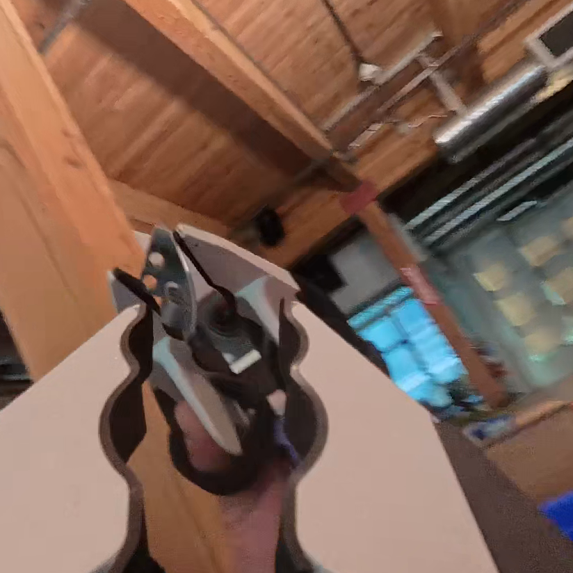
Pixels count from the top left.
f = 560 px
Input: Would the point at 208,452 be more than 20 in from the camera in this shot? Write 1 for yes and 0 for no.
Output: 0
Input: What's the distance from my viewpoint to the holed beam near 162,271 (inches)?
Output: 7.0 in.
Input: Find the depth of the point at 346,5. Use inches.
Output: 157.4 in.
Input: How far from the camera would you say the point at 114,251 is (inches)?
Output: 32.1 in.
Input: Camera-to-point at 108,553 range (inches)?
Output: 2.5 in.
